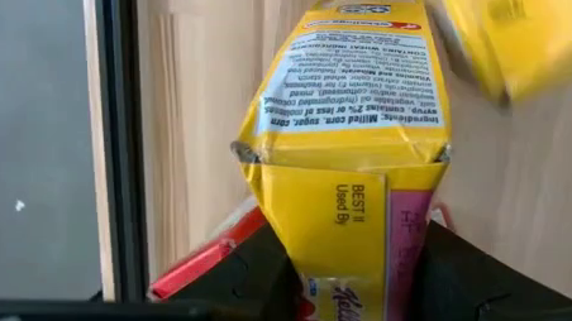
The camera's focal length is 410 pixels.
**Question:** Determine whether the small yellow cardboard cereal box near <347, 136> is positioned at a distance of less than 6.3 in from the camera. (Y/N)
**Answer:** Y

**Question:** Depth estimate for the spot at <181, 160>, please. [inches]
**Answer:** 12.4 in

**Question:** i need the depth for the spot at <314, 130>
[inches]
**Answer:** 2.7 in

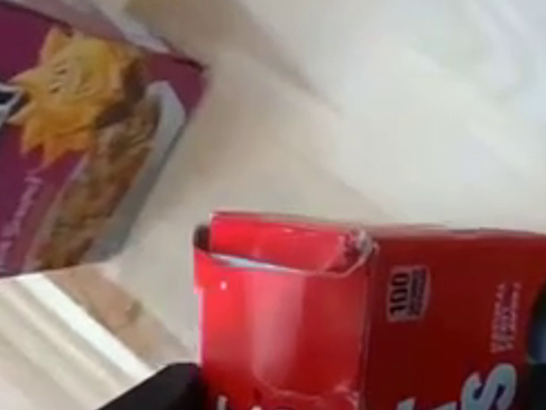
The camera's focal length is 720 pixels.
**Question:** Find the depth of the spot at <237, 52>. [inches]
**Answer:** 9.0 in

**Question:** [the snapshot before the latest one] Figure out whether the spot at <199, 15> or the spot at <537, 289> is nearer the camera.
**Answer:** The spot at <537, 289>

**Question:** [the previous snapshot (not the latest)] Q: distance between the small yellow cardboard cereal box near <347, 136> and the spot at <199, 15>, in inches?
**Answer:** 9.8 in

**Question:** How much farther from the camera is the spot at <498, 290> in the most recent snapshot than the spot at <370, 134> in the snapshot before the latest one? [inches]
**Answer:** 1.1 in

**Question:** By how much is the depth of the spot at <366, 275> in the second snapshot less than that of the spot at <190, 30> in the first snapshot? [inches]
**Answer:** 8.2 in

